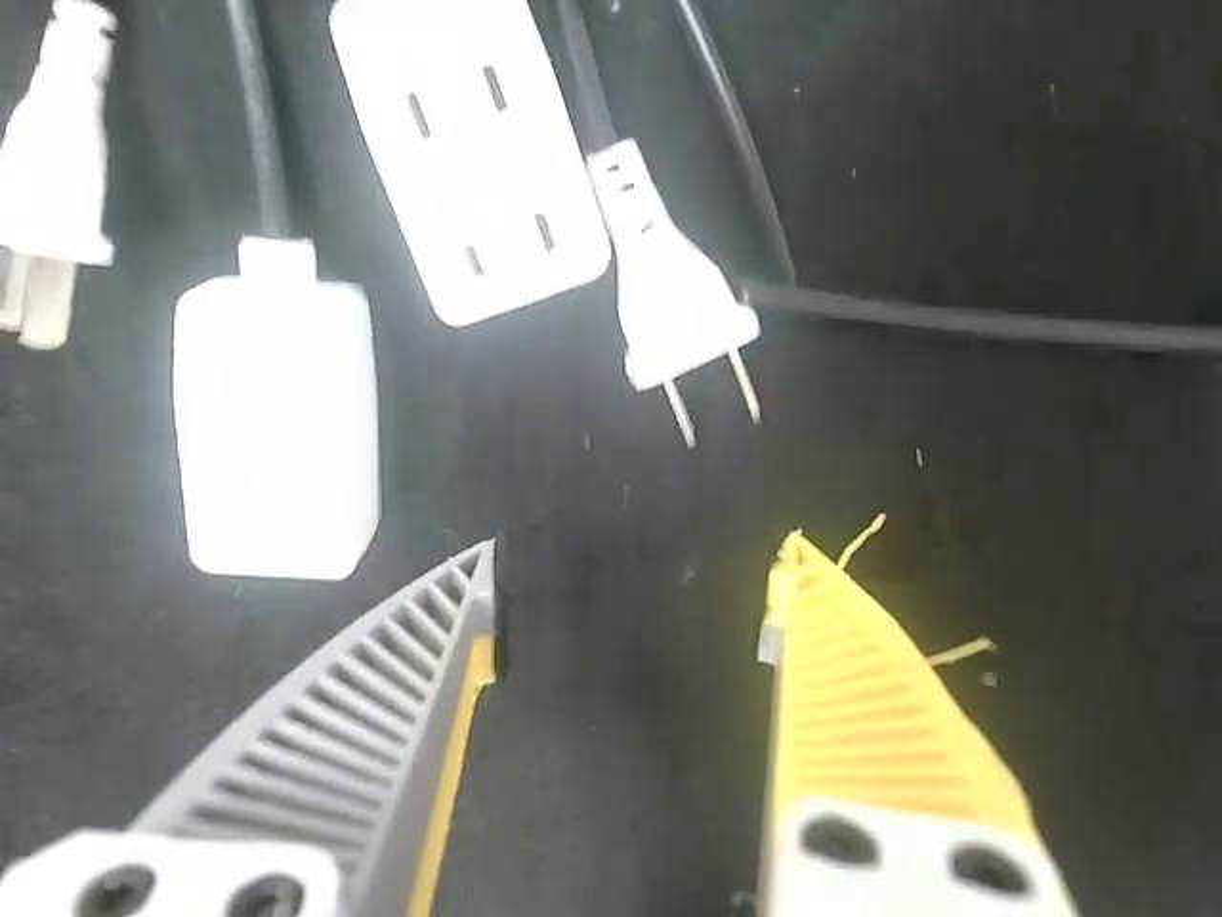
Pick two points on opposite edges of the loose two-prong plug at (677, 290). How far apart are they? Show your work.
Real span ≈ 1.9 cm
Opposite edges: (618, 301), (727, 281)
Span in pixels = √((727 − 618)² + (301 − 281)²) = 111 px
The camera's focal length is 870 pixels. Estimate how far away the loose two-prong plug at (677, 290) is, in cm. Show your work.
Distance from the camera = focal length × real span ÷ span in pixels = 870 × 1.9 ÷ 111 = 14.9 cm
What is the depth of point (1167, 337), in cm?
15.9
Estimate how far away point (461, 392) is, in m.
0.160
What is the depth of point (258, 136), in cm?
14.0
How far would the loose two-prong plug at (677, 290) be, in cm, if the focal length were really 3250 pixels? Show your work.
Distance from the camera = focal length × real span ÷ span in pixels = 3250 × 1.9 ÷ 111 = 55.6 cm
